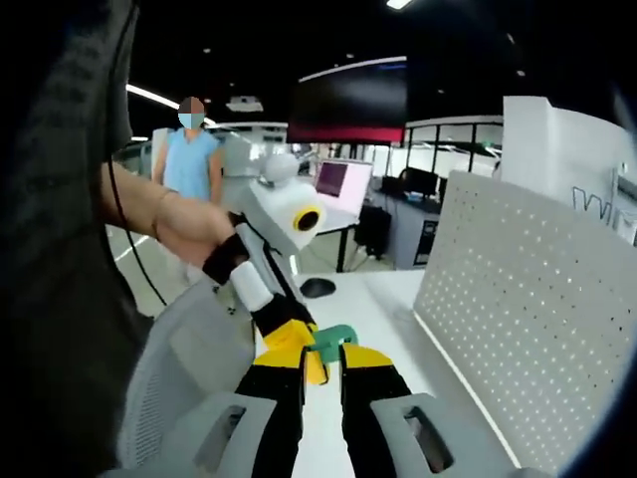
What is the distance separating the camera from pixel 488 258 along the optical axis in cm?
28.3

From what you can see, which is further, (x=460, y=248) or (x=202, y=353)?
(x=460, y=248)

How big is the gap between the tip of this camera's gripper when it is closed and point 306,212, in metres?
0.104

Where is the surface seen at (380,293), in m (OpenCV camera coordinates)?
(0.168, 0.135, 0.583)

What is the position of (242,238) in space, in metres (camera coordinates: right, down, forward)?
(-0.061, -0.006, 0.154)

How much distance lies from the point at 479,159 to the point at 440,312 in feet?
12.515

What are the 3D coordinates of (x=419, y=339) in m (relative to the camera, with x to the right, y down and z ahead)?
(0.223, 0.212, 0.415)

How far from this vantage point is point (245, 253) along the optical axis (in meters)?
0.155

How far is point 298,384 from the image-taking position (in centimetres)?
6.7

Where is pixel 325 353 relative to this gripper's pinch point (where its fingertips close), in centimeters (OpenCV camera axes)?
(-0.9, 1.3, -0.4)

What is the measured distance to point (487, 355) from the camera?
25.0cm

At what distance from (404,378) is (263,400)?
1.217 feet

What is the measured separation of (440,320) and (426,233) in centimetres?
211.4

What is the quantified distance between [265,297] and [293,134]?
0.946 meters

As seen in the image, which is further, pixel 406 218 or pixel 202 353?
pixel 406 218

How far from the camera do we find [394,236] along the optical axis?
2.621 m

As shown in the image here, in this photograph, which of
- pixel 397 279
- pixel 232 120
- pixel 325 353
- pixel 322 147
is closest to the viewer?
pixel 325 353

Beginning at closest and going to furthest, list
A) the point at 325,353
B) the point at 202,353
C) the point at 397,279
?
the point at 325,353 < the point at 202,353 < the point at 397,279

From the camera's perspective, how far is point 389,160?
16.495 ft

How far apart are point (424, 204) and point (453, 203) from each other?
2453 mm

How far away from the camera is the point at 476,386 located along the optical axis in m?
0.251

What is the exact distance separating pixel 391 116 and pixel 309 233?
0.576 m

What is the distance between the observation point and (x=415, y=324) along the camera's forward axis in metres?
0.464

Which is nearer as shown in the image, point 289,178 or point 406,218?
point 289,178

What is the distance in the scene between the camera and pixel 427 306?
17.59 inches

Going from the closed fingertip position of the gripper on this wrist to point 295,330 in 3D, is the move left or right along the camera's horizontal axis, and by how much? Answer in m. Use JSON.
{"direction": "left", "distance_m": 0.028}

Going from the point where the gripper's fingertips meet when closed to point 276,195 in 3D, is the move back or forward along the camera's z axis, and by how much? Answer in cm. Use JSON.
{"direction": "forward", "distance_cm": 4.8}
